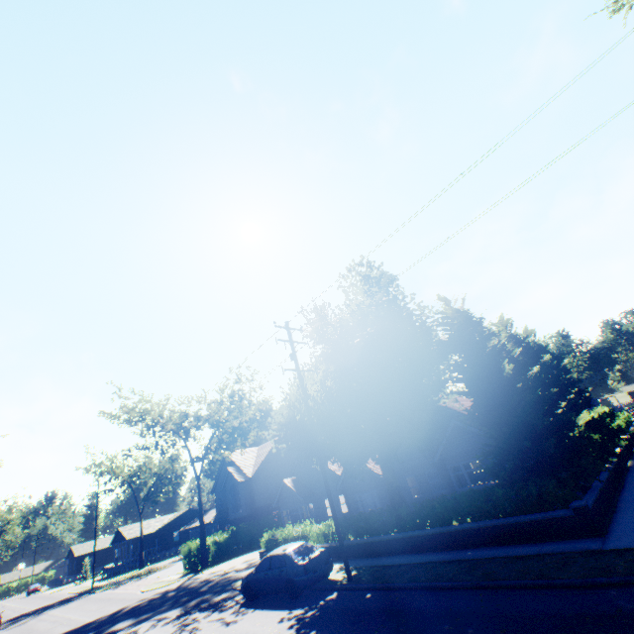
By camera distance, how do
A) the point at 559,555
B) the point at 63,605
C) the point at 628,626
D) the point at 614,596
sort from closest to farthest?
the point at 628,626
the point at 614,596
the point at 559,555
the point at 63,605

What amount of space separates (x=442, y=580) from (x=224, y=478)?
37541 millimetres

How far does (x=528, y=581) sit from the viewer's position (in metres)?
8.27

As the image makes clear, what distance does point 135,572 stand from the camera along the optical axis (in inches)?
1802

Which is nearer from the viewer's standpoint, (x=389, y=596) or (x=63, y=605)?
(x=389, y=596)

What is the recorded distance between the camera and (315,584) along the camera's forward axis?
1345 centimetres

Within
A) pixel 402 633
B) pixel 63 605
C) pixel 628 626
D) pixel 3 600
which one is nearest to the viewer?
pixel 628 626

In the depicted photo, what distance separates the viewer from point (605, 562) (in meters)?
8.05

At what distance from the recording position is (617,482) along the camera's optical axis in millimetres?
14797

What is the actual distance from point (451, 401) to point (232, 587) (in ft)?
59.4

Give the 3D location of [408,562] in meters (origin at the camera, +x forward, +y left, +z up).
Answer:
(12.78, -3.69, -9.89)

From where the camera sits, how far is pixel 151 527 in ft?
189

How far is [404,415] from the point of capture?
14883 millimetres

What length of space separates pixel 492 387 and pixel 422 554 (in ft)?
26.2

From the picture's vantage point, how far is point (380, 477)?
25.6m

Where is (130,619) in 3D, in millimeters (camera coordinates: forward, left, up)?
(17656, 10401, -16856)

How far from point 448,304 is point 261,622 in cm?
1590

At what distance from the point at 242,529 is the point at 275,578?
75.2ft

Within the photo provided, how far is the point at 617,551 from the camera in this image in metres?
8.44

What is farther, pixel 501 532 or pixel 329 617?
pixel 501 532

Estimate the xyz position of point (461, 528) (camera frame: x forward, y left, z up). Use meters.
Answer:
(12.65, -5.75, -8.44)

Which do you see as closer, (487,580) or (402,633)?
(402,633)

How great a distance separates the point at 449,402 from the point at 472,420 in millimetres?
9069
